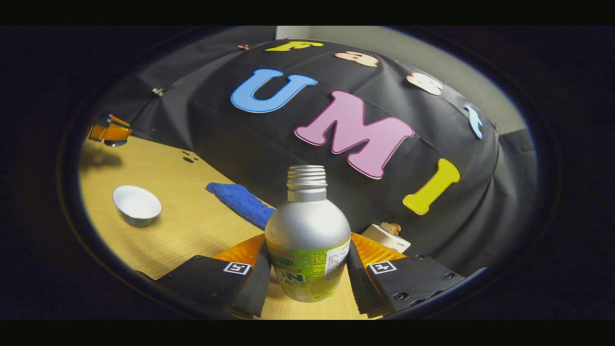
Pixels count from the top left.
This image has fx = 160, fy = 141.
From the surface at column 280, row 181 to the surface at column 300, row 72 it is 502 mm.
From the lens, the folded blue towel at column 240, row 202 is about 401 mm away.
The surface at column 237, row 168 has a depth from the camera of 567 mm.
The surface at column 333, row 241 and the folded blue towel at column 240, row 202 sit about 373 mm from each other.
